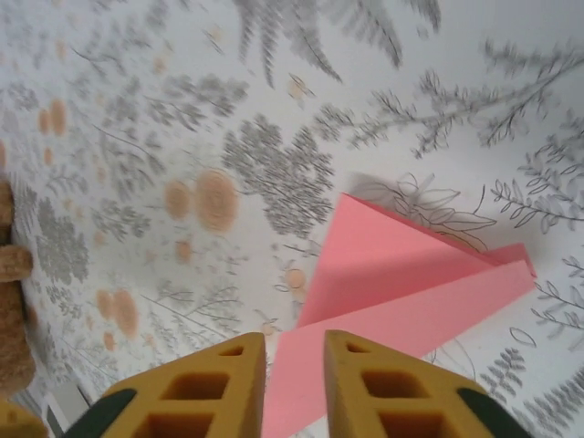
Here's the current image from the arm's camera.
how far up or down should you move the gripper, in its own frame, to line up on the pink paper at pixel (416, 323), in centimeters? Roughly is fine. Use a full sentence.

The gripper's vertical error to the pink paper at pixel (416, 323), expressed in its own frame, is 3 cm down.

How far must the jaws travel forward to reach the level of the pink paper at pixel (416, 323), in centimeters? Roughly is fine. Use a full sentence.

Along the gripper's pointing direction, the pink paper at pixel (416, 323) lies ahead of the fingertips by 4 cm.

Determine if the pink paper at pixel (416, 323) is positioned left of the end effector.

Nope.

